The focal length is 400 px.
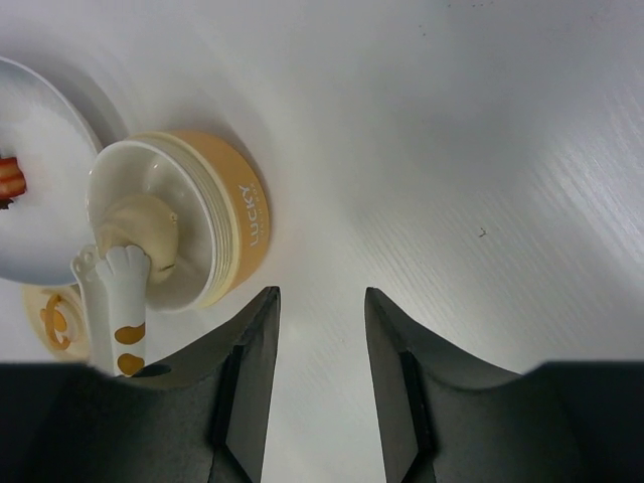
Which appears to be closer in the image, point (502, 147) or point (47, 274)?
point (502, 147)

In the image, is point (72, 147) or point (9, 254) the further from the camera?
point (9, 254)

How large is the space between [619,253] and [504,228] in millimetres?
52

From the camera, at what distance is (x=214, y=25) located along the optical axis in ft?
0.78

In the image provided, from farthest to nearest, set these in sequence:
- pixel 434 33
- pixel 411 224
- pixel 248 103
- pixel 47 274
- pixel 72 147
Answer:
pixel 47 274
pixel 72 147
pixel 248 103
pixel 411 224
pixel 434 33

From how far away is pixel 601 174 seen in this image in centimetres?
17.8

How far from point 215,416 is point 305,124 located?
196mm

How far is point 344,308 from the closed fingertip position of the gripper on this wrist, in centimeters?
11.4

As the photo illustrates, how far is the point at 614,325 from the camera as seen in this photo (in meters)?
0.20

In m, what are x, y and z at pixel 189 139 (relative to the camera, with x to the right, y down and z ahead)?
(-0.080, -0.062, 0.230)

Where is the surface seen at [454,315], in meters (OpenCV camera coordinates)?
(0.075, 0.041, 0.229)

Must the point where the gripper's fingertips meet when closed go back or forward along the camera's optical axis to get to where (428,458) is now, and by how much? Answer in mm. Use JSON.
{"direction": "back", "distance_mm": 83}

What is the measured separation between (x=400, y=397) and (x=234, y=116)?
0.22m

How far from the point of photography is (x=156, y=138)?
22.5cm

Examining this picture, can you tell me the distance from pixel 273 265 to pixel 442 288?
0.11 meters

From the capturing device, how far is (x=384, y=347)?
10.2 cm

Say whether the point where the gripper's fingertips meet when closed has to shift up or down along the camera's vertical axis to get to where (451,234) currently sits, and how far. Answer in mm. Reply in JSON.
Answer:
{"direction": "up", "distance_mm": 25}

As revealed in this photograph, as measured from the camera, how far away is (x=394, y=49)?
20.0 centimetres

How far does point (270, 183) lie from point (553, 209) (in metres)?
0.16

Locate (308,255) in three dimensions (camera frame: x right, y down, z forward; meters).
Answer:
(-0.012, 0.006, 0.259)

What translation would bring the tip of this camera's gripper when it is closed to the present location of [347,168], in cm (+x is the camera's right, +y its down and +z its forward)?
(1.4, -6.4, 8.0)

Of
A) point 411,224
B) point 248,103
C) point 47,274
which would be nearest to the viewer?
point 411,224

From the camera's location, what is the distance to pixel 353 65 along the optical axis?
21.1 cm

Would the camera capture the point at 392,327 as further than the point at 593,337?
No

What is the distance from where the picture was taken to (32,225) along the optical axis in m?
0.38

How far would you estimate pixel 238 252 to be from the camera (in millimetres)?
232

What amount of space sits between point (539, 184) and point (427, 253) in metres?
0.07
